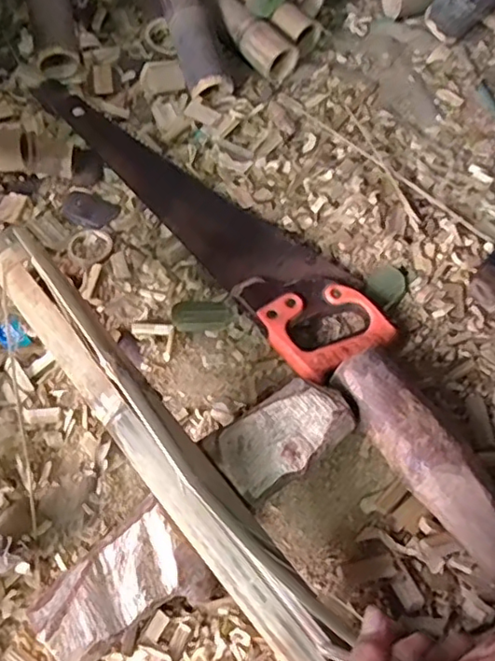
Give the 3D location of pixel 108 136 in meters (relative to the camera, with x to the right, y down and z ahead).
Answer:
(-0.176, -0.244, 0.747)

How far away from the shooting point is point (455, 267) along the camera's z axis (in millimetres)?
698

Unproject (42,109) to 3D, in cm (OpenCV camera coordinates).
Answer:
(-26.9, -28.9, 77.0)

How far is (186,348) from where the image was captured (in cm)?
64.4

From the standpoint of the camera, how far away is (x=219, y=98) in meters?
0.794

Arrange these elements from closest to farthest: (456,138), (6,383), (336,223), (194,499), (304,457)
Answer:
(194,499), (304,457), (6,383), (336,223), (456,138)

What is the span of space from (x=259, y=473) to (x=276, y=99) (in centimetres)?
50.8

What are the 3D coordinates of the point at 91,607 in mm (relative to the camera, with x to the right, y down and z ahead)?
(-125, 223, 468)

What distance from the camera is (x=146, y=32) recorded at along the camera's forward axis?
86.0cm

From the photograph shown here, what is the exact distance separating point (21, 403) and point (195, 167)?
35.7 cm

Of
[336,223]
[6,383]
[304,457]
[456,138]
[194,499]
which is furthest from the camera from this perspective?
[456,138]

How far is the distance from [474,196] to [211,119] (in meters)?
0.342

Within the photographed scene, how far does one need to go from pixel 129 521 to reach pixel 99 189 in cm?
41.9

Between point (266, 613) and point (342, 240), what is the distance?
1.395 ft

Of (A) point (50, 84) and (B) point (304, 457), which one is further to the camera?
(A) point (50, 84)

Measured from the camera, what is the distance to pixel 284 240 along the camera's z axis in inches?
27.57

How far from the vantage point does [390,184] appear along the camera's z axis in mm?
735

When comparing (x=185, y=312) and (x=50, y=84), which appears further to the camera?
(x=50, y=84)

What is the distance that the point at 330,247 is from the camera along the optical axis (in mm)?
713

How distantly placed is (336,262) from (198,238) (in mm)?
162

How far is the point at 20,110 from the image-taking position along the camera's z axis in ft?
2.531

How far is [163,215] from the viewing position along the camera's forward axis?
2.297 feet

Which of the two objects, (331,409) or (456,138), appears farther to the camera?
(456,138)
